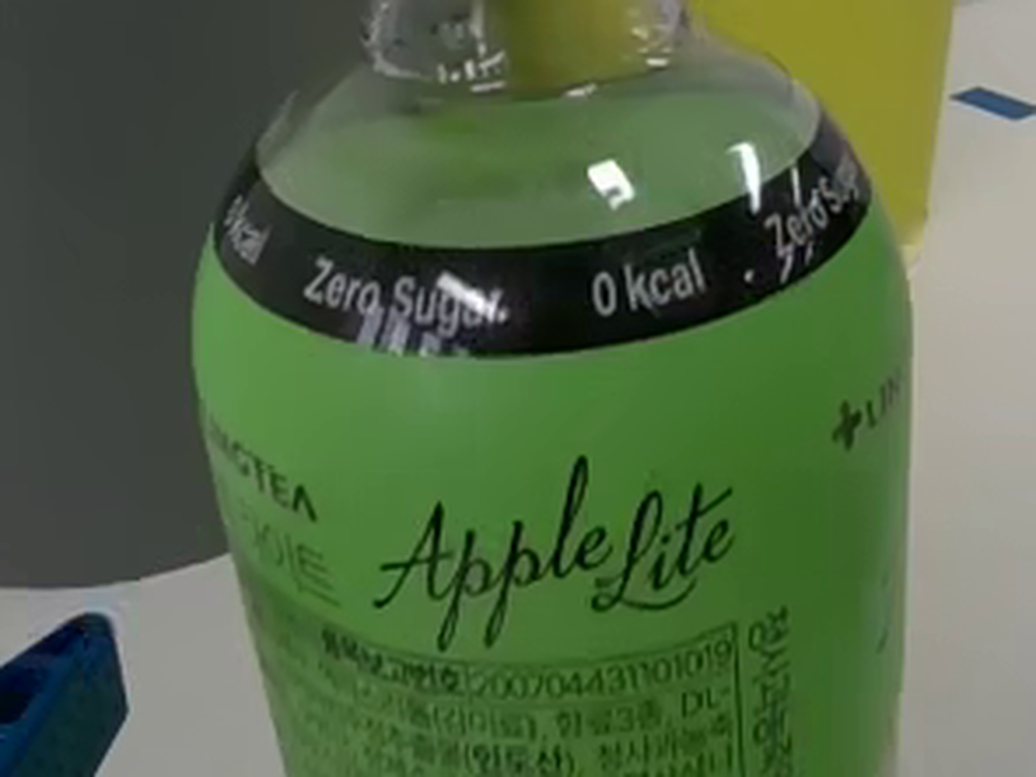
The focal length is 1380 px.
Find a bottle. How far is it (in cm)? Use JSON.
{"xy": [558, 600], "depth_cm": 10.0}
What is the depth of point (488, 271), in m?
0.096
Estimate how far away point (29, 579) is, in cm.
32.7
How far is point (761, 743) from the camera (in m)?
0.112
